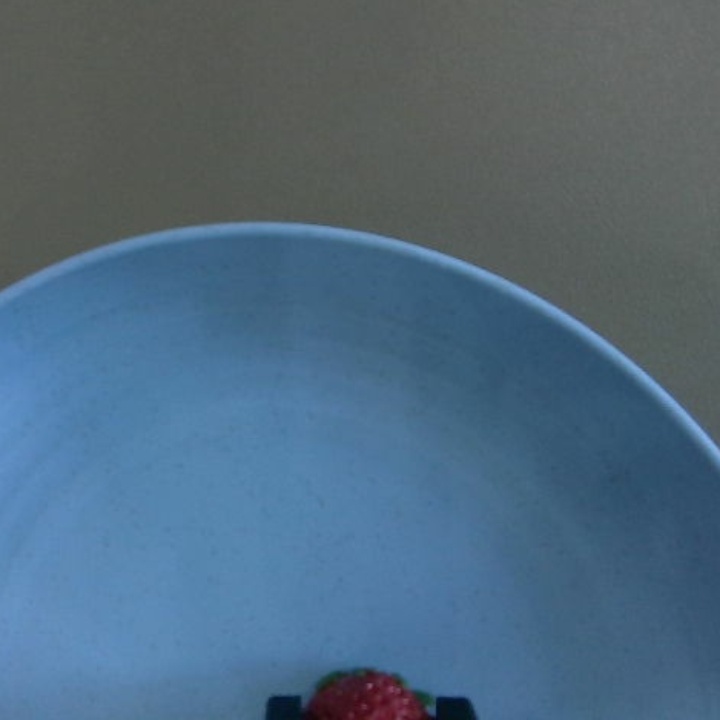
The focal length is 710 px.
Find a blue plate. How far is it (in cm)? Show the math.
Pixel: (215, 465)
Edge pixels: (305, 226), (305, 690)
Apparent span = 690 − 226 = 464 px
True span ≈ 10.6 cm
Depth = focal length × true span ÷ apparent span = 710 × 10.6 ÷ 464 = 16.2 cm
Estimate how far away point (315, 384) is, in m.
0.164
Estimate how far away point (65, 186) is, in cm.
18.1
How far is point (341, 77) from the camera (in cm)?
17.1
